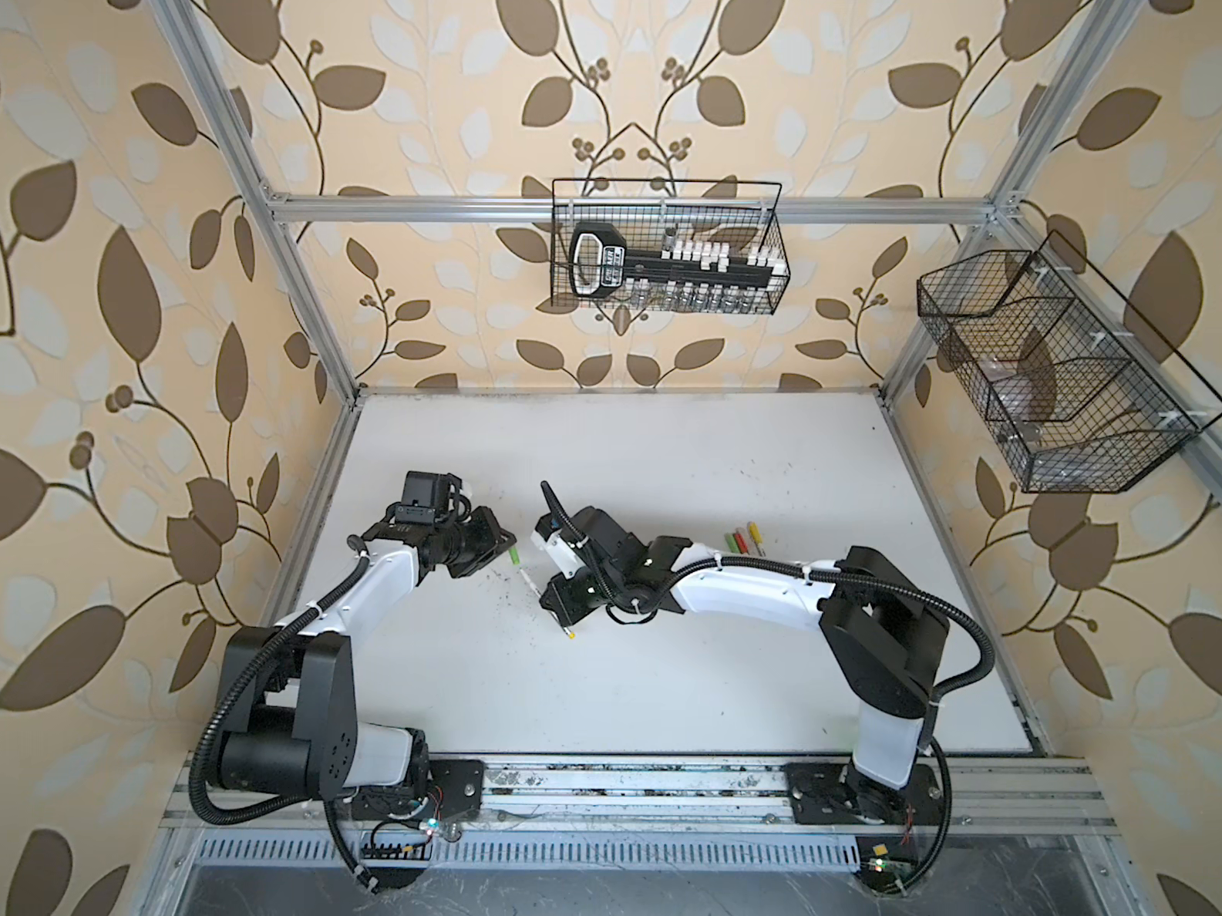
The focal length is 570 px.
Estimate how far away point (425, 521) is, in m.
0.712
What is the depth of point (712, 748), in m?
0.787
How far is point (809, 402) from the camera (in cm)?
122.8
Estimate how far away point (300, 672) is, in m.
0.478
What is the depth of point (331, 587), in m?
0.533
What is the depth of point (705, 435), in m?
1.224
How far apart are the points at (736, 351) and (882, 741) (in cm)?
79.7
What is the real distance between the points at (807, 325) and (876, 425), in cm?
25.3
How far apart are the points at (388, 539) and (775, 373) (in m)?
0.923
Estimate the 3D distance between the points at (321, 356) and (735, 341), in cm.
86.8
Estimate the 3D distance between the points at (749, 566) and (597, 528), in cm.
18.7
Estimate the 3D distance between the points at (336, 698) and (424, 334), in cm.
85.4
